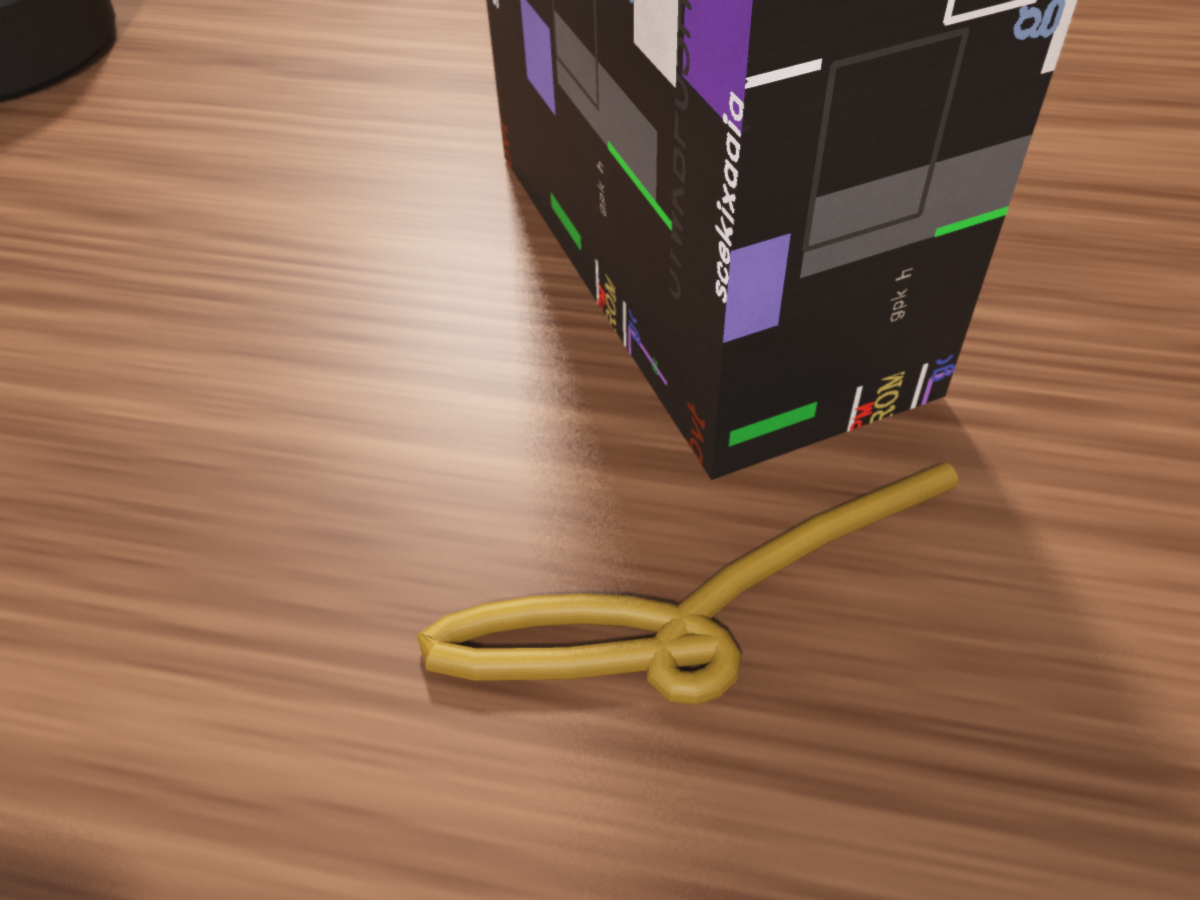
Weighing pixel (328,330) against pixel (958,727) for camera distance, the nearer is pixel (958,727).
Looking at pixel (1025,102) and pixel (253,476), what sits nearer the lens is pixel (1025,102).
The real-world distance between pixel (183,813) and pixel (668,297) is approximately 139 millimetres.
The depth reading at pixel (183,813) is 186 millimetres.
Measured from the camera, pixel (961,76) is 174 millimetres away.
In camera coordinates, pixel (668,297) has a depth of 220 millimetres.
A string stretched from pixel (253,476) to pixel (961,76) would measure 172 millimetres.
